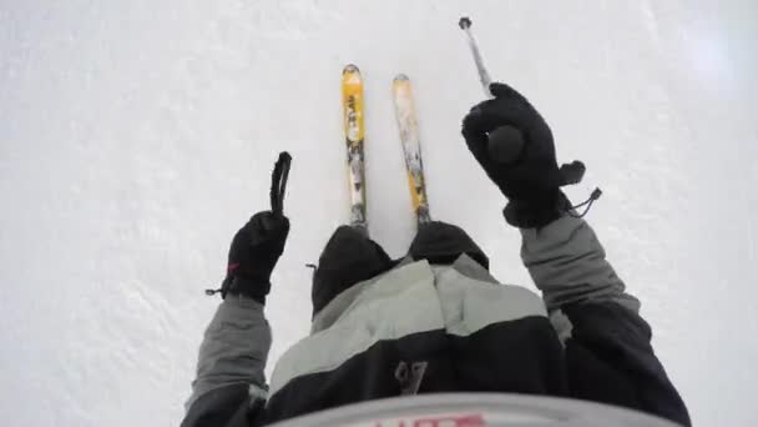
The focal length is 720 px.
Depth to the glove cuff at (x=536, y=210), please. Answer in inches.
Approximately 47.1 in.

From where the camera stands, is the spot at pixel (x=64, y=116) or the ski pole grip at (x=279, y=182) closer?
The ski pole grip at (x=279, y=182).

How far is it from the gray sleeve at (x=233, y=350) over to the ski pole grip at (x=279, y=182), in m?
Approximately 0.327 m.

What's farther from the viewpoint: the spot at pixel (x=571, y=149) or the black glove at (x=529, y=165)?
The spot at pixel (x=571, y=149).

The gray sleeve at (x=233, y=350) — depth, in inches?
Approximately 50.9 in.

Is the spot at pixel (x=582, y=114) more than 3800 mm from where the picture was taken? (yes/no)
No.

